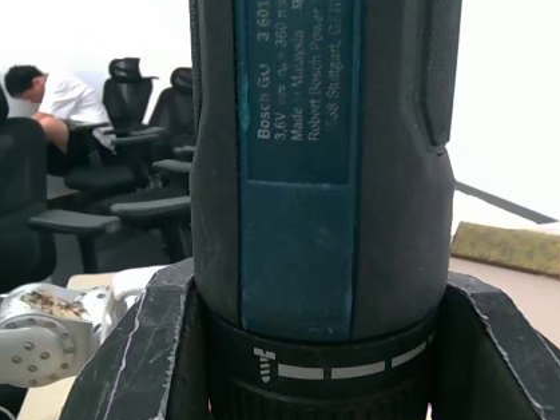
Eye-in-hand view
**depth from camera for the point at (229,189)
Use centimetres. Leave out the unit.**
6.6

**I want to know how far the point at (324,103) is from the camera. Use centimetres. Leave out the unit.**
6.1

**Depth to the point at (369,372), please. Use centimetres. Leave out the unit.**
7.0

**Depth estimate for the point at (257,181), please. Use centimetres. Leave out the unit.**
6.4

**Tell me how far into the scene the point at (284,82) sits, measured from the camera. Use centimetres. Leave out the unit.**
6.1

**So how far away from us is the point at (443,149) in this picture, in centimetres? Leave out the unit.**
6.6

**Tell me the distance from the camera to the point at (443,122). Use centimetres. Leave out the unit.**
6.5

